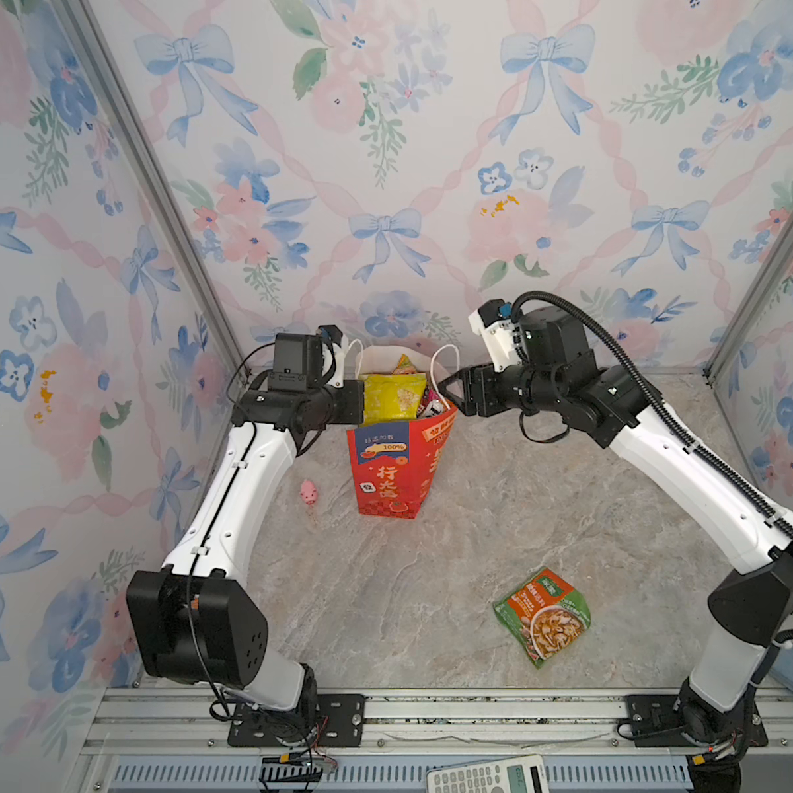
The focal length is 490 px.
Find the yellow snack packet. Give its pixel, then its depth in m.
(388, 398), 0.865 m
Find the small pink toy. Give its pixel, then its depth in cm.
(308, 491), 98.7 cm
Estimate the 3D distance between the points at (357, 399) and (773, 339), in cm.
90.3
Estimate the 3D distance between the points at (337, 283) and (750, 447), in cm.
100.4
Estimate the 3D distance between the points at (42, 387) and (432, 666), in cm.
69.1
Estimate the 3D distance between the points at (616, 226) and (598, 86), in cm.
25.6
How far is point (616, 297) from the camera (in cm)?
111.5
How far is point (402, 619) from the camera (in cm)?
85.7
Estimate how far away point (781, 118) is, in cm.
82.9
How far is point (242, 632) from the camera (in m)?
0.440
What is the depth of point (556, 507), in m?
0.996
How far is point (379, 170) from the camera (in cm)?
90.3
